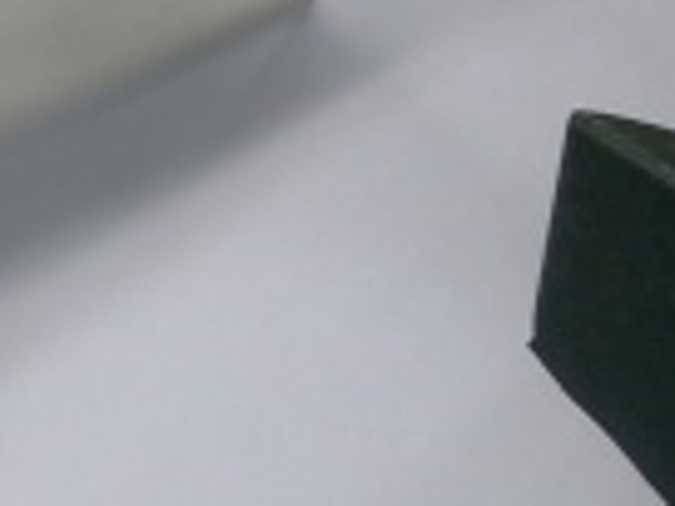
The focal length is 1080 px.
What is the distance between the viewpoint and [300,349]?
1.162 ft

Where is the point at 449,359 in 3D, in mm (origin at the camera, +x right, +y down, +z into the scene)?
(35, 36, 380)

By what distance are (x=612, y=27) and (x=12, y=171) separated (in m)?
0.333

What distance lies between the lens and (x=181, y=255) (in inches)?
13.99

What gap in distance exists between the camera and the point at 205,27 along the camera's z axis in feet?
1.346

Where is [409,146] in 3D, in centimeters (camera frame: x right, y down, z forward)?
(2.7, -4.3, 44.1)

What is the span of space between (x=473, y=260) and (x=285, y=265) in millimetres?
80

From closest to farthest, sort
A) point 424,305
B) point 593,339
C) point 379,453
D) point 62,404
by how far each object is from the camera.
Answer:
point 593,339
point 62,404
point 379,453
point 424,305

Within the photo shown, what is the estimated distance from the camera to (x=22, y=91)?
0.350 meters

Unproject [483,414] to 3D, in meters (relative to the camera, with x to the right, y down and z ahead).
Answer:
(0.046, 0.052, 0.373)

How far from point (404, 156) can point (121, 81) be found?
0.117 meters

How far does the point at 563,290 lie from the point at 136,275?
0.247m

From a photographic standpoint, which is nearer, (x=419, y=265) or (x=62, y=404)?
(x=62, y=404)

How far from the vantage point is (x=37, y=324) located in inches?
12.39

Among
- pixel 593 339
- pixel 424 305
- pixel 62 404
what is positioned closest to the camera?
pixel 593 339

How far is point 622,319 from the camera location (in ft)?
0.341

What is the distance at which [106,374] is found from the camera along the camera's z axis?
315 mm

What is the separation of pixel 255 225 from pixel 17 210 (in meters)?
0.085

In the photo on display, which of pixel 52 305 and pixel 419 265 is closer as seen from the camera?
pixel 52 305

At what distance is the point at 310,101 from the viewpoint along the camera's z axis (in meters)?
0.432

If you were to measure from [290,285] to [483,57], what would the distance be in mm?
184

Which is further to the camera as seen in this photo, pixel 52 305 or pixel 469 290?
pixel 469 290

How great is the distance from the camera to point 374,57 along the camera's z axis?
0.468m
